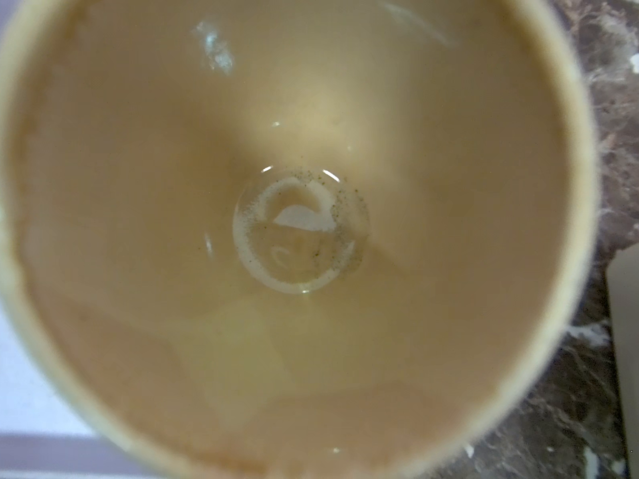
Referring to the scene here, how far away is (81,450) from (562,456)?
0.22 metres

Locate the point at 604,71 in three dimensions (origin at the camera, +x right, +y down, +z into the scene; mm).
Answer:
(152, -85, 162)

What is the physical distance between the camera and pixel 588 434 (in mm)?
143

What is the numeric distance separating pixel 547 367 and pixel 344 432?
0.14 metres

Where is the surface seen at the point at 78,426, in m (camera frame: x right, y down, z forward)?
(-0.104, 0.075, 0.105)

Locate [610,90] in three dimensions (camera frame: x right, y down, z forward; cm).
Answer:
(15.5, -7.5, 16.1)

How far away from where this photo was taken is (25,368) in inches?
4.07

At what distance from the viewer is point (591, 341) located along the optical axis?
147 millimetres

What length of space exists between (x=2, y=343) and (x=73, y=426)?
0.150ft

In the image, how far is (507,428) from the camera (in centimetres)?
13.7

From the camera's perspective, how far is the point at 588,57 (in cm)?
16.1

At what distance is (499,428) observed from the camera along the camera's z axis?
5.38 inches

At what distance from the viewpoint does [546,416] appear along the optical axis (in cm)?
14.1

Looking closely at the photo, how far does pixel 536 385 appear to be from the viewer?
14.1 cm

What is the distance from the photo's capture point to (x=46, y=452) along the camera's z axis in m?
0.10

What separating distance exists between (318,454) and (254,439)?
0.038ft
